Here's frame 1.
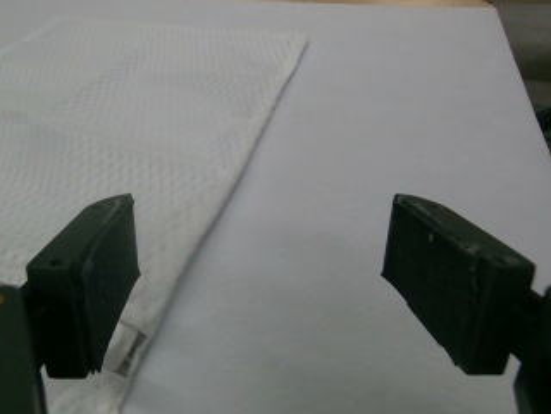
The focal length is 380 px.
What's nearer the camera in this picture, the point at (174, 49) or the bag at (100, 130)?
That would be the bag at (100, 130).
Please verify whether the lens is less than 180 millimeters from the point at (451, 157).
No.
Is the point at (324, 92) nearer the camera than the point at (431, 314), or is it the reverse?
That would be the point at (431, 314).
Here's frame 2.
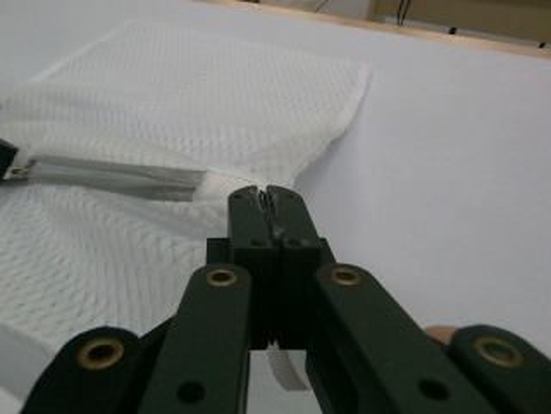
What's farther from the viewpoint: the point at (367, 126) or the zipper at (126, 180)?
It's the point at (367, 126).
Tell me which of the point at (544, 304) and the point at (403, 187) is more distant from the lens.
The point at (403, 187) is more distant.
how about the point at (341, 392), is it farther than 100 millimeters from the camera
No.
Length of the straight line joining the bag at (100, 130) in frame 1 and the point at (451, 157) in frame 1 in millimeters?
My estimate is 226 millimeters.
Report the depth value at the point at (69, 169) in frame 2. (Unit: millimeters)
About 217 millimeters from the camera.
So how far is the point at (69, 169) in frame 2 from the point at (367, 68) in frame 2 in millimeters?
Approximately 281 millimeters.
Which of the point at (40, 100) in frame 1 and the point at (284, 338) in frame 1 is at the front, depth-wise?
The point at (284, 338) in frame 1 is nearer the lens.
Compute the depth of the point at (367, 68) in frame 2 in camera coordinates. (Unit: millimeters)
About 365 millimeters.
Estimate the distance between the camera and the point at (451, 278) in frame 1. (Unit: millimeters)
Around 80 millimeters.
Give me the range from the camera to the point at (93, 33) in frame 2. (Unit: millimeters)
Its depth is about 409 millimeters.
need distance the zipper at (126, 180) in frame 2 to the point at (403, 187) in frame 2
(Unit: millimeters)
About 175 millimeters apart.
